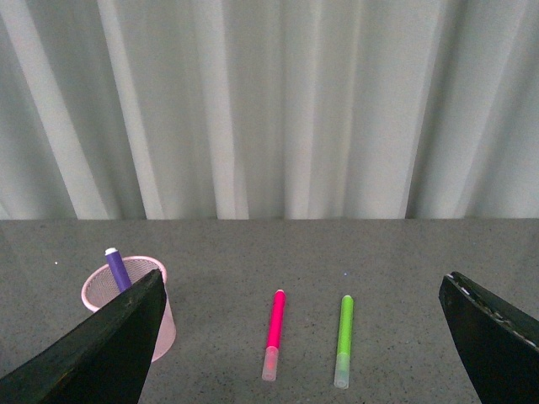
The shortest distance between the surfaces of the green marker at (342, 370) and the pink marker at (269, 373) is 6.4 centimeters.
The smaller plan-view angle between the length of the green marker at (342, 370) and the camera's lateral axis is 76 deg.
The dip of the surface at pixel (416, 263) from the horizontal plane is 0 deg.
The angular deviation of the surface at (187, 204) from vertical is 2 deg.
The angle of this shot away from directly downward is 61 deg.
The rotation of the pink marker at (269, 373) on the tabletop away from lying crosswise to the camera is 82 deg.
